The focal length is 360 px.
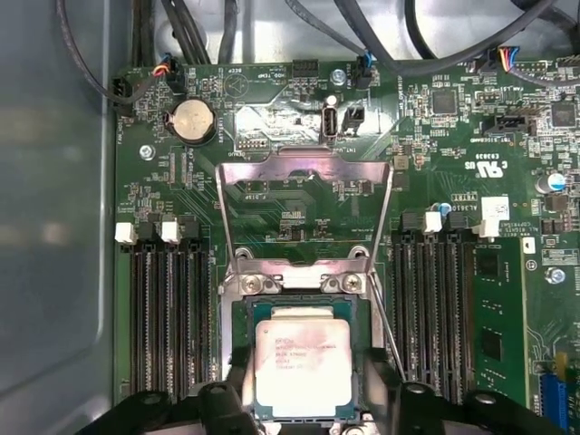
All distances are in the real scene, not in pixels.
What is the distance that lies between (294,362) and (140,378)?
7.3cm

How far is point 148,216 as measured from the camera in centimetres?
17.4

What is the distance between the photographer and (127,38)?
190 millimetres

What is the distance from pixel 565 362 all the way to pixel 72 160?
8.98 inches

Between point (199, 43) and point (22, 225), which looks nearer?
point (22, 225)

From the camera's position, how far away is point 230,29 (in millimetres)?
194

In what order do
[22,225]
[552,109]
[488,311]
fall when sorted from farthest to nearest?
[552,109], [488,311], [22,225]

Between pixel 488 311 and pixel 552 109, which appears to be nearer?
pixel 488 311

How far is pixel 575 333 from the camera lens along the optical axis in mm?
167

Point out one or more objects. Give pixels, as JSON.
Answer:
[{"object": "cpu cover", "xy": [304, 167]}, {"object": "thin wire locking lever", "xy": [390, 336]}]

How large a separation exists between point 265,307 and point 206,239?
0.04m

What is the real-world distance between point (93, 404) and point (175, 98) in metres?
0.15

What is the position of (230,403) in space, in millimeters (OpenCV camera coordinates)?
(-16, 50, 99)

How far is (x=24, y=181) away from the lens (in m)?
0.12

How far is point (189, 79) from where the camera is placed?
179 mm

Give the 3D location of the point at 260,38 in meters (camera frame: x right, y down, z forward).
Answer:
(-0.015, -0.099, 0.194)

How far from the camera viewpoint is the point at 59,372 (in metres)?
0.14

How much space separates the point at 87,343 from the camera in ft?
0.51
